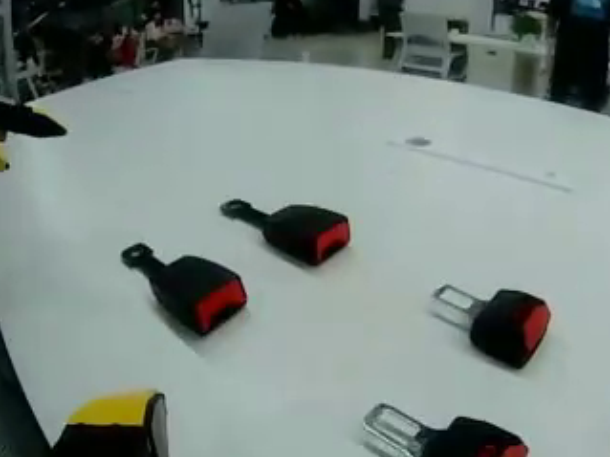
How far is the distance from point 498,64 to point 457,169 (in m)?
2.829

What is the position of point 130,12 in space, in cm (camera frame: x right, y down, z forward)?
(-281.5, -323.2, 517.7)

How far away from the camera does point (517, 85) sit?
106.83 inches

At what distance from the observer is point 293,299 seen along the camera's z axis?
31.2cm

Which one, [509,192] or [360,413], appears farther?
[509,192]

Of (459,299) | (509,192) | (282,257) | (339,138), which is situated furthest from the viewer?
(339,138)

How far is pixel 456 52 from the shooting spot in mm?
2960

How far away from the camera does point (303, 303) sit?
308 mm

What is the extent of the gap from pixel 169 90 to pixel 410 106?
0.774 meters

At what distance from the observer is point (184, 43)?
4.616m

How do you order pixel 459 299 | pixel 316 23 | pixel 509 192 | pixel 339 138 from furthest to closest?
1. pixel 316 23
2. pixel 339 138
3. pixel 509 192
4. pixel 459 299

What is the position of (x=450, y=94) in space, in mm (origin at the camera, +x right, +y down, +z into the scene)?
(361, -344, 942)

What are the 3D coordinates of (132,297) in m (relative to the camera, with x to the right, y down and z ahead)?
(-0.151, 0.058, 0.325)

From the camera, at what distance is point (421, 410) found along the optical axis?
213mm

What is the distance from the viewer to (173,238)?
1.328ft

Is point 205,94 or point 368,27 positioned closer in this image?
point 205,94

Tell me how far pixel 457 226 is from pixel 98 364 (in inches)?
13.78

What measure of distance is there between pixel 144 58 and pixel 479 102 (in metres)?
4.810

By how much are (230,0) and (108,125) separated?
5.860 meters

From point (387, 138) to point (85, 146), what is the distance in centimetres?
61.1

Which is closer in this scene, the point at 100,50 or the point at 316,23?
the point at 100,50

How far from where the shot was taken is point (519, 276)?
12.16 inches

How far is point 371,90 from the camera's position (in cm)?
97.4
